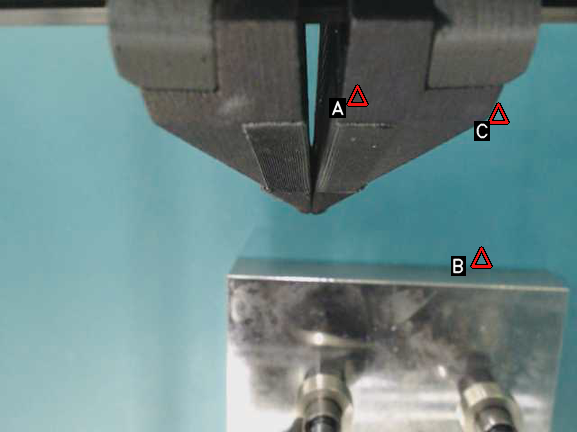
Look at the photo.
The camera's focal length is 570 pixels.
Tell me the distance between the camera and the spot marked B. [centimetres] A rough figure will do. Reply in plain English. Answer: From the viewpoint of this photo, the spot marked B is 26 centimetres away.
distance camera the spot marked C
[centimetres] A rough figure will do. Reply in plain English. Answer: The spot marked C sits 24 centimetres from the camera.
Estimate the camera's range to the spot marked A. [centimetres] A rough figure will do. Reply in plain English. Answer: In this image, the depth of the spot marked A is roughly 8 centimetres.
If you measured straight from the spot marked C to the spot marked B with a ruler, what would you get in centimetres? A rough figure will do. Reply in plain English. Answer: Taking depth into account, the spot marked C and the spot marked B are 6 centimetres apart.
